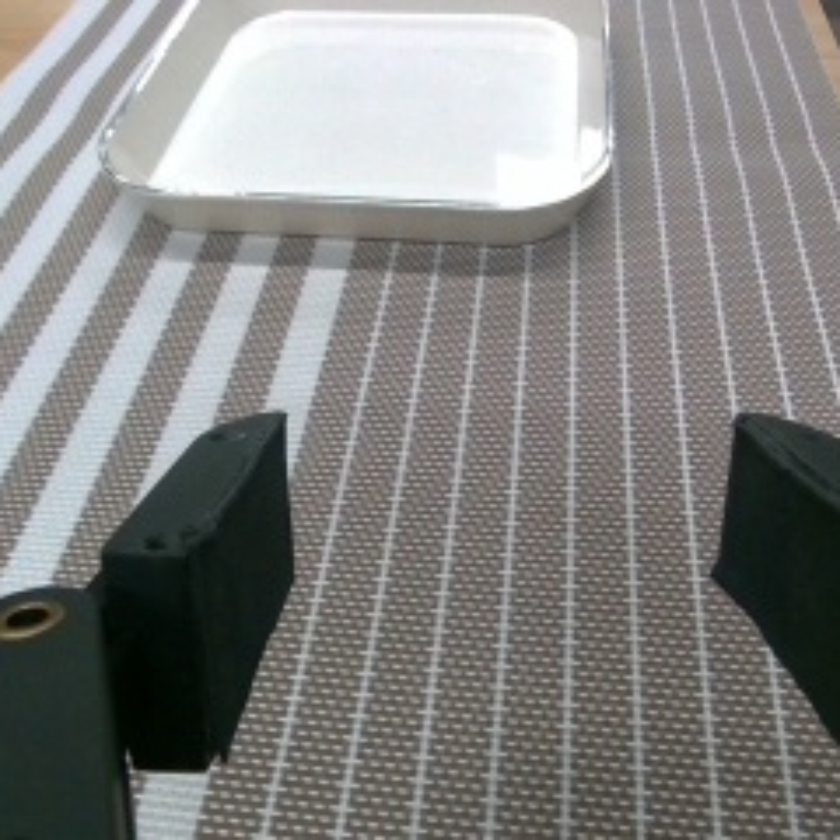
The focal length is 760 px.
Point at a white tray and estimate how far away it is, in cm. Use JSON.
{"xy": [362, 120], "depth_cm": 26.1}
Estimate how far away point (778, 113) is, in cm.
25.5
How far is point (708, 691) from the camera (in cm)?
14.2
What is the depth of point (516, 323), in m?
0.200
